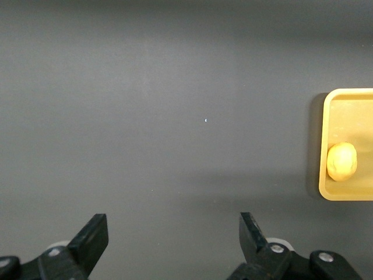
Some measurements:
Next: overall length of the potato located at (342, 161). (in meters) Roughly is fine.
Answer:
Looks like 0.09 meters.
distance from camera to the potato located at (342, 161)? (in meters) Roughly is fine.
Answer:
Close to 0.51 meters.
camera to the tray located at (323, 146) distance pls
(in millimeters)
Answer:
The depth is 532 millimeters.
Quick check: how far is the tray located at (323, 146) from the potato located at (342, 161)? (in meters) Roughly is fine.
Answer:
roughly 0.05 meters
